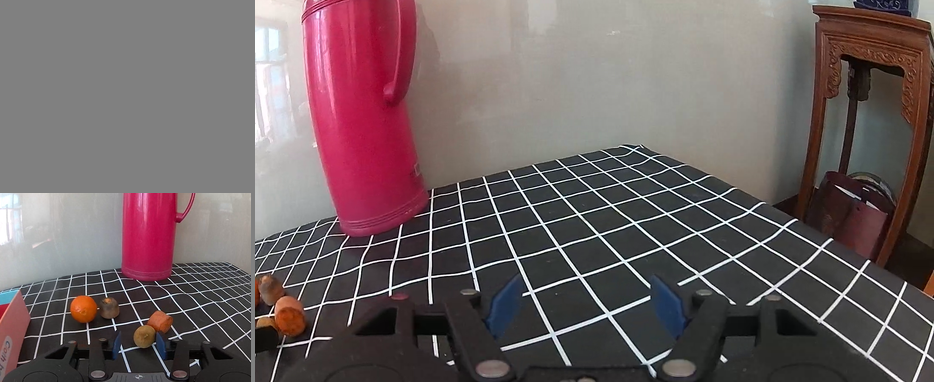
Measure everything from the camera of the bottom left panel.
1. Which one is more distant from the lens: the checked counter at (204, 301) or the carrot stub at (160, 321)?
checked counter
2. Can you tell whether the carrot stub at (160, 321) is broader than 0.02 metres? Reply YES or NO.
YES.
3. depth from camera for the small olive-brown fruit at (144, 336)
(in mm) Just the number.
155
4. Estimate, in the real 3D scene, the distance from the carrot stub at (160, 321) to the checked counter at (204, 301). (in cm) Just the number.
13.8
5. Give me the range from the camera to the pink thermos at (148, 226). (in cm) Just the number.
26.5
